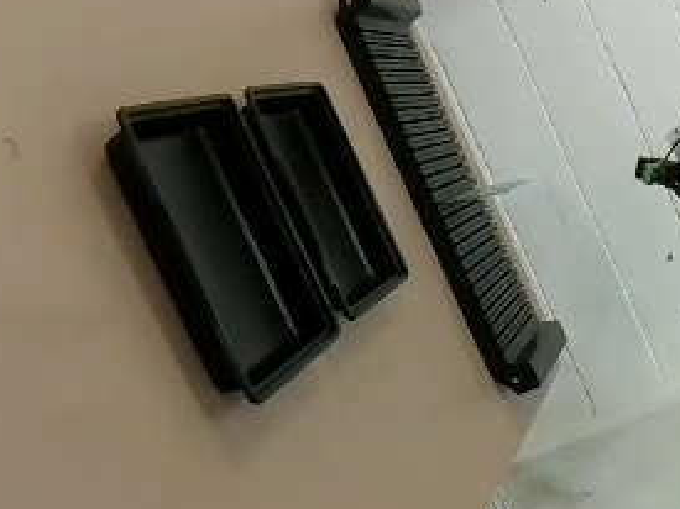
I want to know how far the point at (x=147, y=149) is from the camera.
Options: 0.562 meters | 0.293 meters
0.562 meters
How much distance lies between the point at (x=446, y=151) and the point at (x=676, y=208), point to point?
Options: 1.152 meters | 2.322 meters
1.152 meters
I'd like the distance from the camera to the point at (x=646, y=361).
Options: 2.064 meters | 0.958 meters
2.064 meters
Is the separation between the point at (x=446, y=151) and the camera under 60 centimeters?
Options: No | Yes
No
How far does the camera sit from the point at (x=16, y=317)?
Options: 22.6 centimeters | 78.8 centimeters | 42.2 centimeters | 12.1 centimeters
42.2 centimeters
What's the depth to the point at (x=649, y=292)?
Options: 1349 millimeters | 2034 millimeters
2034 millimeters
